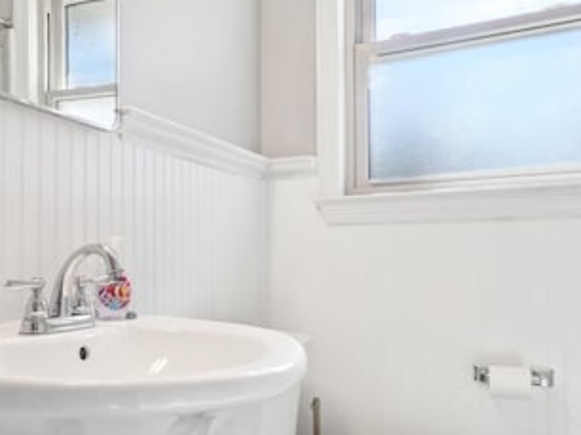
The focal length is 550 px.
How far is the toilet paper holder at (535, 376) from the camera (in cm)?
136.7
